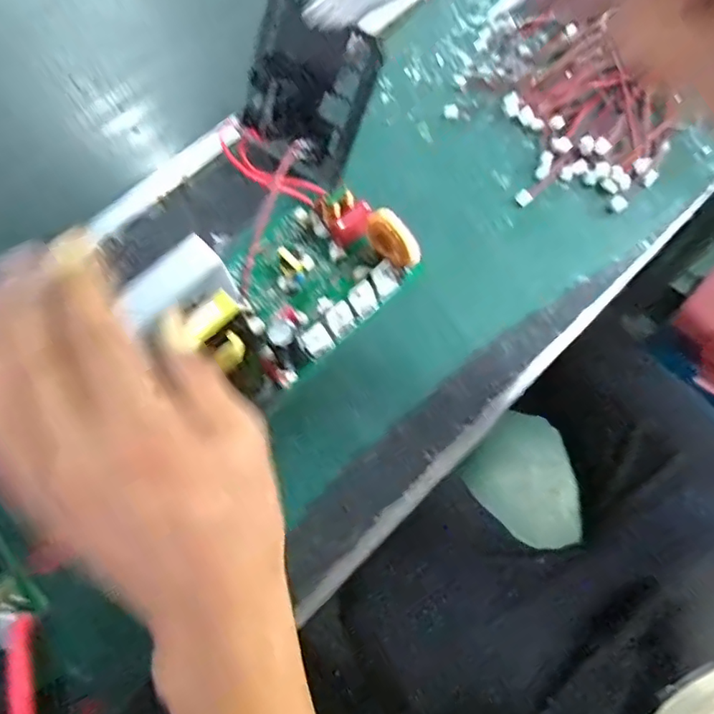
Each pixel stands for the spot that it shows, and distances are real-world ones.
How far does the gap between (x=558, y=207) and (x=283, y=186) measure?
18.9 centimetres

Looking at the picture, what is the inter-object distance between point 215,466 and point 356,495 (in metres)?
0.133

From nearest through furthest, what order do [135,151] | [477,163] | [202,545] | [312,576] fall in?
[202,545], [312,576], [477,163], [135,151]

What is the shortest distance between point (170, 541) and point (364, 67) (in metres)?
0.296

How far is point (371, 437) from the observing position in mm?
332

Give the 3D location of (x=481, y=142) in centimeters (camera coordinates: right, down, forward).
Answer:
(9.1, -15.6, 40.2)

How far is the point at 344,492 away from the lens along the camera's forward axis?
1.053 ft

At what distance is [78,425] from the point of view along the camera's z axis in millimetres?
188

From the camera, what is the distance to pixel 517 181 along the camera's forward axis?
0.388 m

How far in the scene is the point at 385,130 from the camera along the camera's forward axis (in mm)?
408

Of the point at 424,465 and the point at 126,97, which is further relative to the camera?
the point at 126,97

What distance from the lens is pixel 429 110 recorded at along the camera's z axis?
414 millimetres

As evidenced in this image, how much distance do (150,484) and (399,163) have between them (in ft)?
0.970

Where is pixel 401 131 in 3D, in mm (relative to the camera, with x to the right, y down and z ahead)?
(33, -166, 407)

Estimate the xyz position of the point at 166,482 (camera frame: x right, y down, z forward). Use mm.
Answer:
(-66, 44, 192)

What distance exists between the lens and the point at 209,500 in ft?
0.656

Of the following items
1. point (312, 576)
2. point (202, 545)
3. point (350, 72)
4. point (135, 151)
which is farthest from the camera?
point (135, 151)

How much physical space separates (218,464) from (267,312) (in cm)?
16.4

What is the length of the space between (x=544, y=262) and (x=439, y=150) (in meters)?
0.113

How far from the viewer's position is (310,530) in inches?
12.23

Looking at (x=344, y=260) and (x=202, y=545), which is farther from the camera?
(x=344, y=260)

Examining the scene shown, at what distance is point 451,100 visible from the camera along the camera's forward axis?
41.6 centimetres

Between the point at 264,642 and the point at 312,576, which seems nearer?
the point at 264,642
